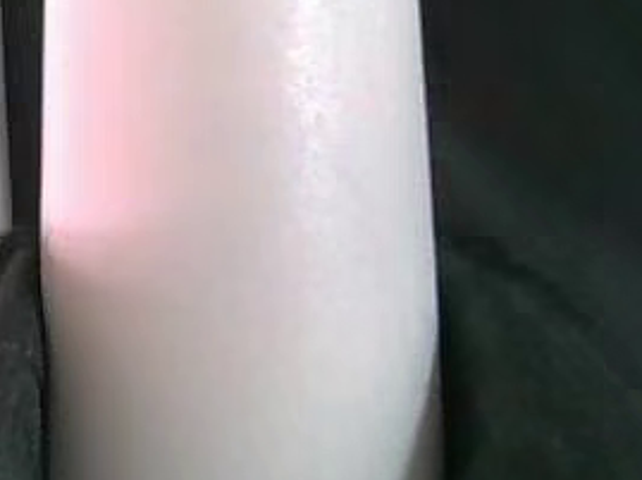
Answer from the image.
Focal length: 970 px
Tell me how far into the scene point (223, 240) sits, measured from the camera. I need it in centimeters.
7.3 cm
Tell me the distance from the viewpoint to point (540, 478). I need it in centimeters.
6.6 cm
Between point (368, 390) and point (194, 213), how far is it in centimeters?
1.8 cm
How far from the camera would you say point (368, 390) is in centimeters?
7.4 cm
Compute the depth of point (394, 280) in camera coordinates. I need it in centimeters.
7.7 cm
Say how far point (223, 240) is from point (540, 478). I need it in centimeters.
2.7 cm
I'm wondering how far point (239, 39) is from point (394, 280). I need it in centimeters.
2.2 cm
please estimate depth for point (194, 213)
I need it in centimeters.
7.4 cm
